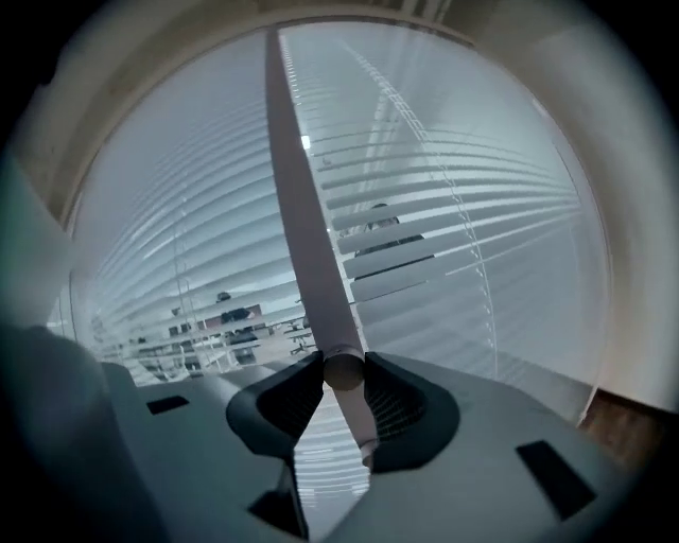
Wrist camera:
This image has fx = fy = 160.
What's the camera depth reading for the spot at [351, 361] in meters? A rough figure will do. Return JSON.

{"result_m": 0.09}

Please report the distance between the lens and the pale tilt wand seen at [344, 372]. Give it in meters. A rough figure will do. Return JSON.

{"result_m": 0.09}

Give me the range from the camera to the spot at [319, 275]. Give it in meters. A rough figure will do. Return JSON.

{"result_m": 0.12}

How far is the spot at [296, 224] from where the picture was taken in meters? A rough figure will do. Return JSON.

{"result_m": 0.12}

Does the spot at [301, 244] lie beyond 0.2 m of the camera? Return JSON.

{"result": false}

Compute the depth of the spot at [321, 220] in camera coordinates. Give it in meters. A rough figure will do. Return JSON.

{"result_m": 0.12}

